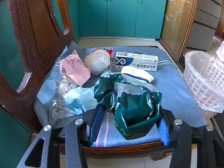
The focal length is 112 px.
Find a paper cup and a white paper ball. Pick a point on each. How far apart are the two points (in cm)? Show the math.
Paper cup: pixel (137, 74), depth ≈ 29.7 cm
White paper ball: pixel (97, 62), depth ≈ 28.1 cm
Offset in the image plane ≈ 10.9 cm
Depth offset = 29.7 - 28.1 = 1.6 cm
Distance = √(offset in the image plane² + depth offset²) = √(10.9² + 1.6²) = 11.0 cm
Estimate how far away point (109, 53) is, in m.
0.377
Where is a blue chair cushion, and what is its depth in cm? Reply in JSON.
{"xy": [170, 87], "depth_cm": 30.3}
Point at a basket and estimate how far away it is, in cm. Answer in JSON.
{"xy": [210, 83], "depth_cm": 25.1}
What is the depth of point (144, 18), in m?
1.474
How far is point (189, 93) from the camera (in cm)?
28.1
